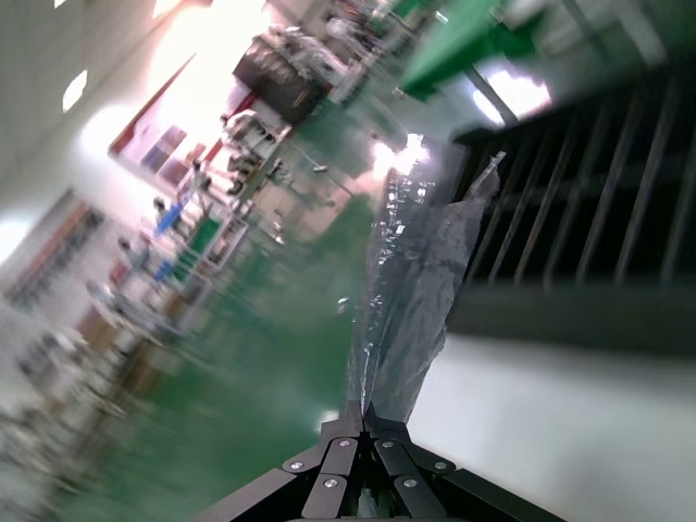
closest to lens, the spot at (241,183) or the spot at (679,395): spot at (679,395)
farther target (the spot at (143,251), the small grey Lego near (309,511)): No small grey Lego visible.
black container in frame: True.
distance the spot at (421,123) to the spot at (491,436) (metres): 3.41
